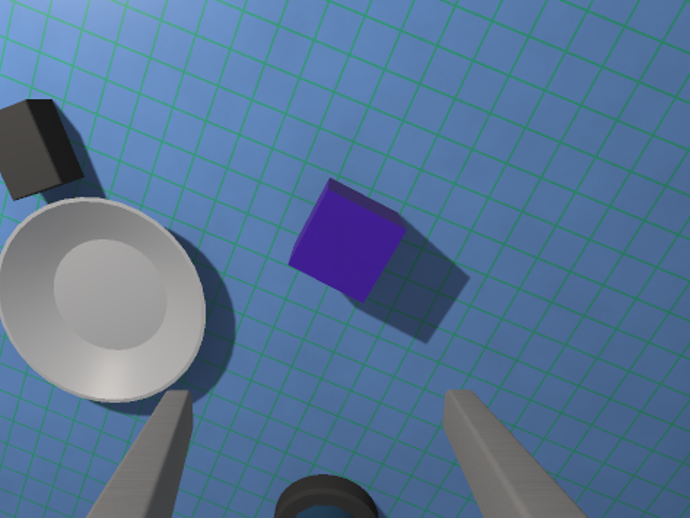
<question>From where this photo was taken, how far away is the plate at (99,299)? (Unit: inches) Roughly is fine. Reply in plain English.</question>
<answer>The plate at (99,299) sits 16 inches from the camera.</answer>
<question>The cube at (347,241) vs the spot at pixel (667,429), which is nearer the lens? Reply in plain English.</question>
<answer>Weighing the cube at (347,241) against the spot at pixel (667,429) for camera distance, the nearer is the cube at (347,241).</answer>
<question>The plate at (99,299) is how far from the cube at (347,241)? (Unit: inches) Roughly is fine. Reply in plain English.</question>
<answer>In the real scene, the cube at (347,241) and the plate at (99,299) are separated by 8 inches, point to point.</answer>
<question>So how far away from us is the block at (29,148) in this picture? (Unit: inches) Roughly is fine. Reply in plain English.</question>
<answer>The range from the camera to the block at (29,148) is 14 inches.</answer>
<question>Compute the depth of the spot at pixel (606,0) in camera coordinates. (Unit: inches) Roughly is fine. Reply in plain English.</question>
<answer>The camera depth at the spot at pixel (606,0) is 14 inches.</answer>
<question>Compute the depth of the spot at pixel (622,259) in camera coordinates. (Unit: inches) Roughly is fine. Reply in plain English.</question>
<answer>The spot at pixel (622,259) sits 16 inches from the camera.</answer>
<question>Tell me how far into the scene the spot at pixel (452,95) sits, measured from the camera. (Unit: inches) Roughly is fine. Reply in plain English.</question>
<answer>The z-distance from the camera to the spot at pixel (452,95) is 15 inches.</answer>
